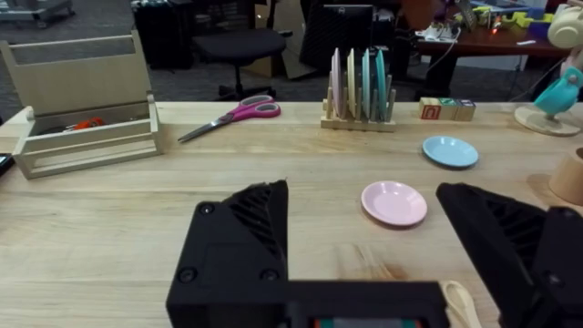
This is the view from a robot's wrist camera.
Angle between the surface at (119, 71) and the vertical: 2°
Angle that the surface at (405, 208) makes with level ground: 4°
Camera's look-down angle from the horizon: 36°
